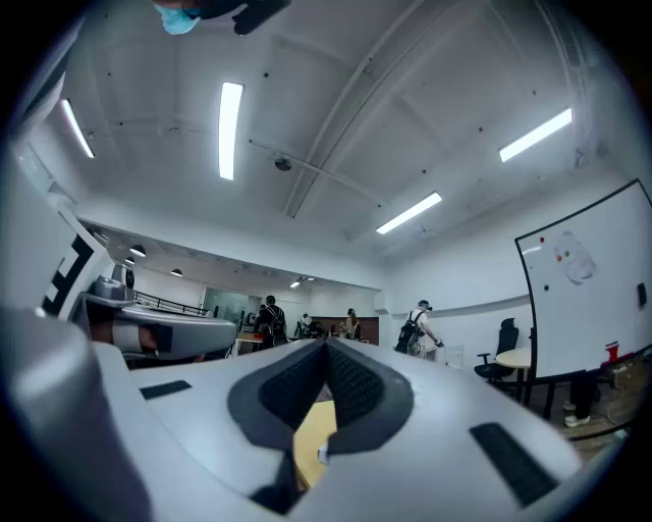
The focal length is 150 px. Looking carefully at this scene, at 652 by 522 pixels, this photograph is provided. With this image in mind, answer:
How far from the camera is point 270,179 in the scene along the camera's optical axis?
2.714 meters

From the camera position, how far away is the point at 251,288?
21.834 ft

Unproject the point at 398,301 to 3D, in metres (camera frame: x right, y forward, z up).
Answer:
(1.869, 3.820, -1.051)

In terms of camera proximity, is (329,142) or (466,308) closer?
(329,142)

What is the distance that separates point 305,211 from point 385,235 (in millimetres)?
2120

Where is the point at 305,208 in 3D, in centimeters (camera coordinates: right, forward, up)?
(-51.0, 316.3, 114.8)

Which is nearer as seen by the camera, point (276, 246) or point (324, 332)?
point (276, 246)

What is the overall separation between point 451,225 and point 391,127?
2450 millimetres

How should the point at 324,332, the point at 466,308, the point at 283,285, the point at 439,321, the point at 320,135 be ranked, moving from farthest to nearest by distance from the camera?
1. the point at 283,285
2. the point at 324,332
3. the point at 439,321
4. the point at 466,308
5. the point at 320,135

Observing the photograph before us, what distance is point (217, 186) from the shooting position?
2736 millimetres

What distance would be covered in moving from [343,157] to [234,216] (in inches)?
95.35

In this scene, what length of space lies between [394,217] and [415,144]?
3.957ft

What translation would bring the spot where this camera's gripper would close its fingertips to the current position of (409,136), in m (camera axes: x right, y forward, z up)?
(1.161, 1.582, 1.867)

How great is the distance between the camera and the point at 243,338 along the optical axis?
279.7 centimetres

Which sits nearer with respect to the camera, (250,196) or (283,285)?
(250,196)

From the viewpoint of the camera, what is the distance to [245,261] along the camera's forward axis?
2.726 metres

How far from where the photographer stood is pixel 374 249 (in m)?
4.441

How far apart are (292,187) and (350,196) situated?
118.6 centimetres

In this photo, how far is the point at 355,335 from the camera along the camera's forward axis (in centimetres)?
388.4

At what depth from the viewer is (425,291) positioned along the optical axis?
321.1 cm

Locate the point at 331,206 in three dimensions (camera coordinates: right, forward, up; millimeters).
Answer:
(60, 3227, 1212)

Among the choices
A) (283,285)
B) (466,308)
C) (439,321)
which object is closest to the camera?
(466,308)

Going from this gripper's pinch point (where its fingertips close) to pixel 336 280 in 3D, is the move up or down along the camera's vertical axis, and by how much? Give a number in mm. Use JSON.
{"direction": "down", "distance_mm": 391}

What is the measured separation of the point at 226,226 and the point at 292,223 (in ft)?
4.722

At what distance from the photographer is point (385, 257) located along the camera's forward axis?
14.976 feet

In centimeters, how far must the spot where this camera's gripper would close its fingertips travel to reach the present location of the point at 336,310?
664.8

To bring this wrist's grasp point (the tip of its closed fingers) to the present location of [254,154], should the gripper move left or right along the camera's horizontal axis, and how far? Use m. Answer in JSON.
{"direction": "left", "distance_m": 1.291}
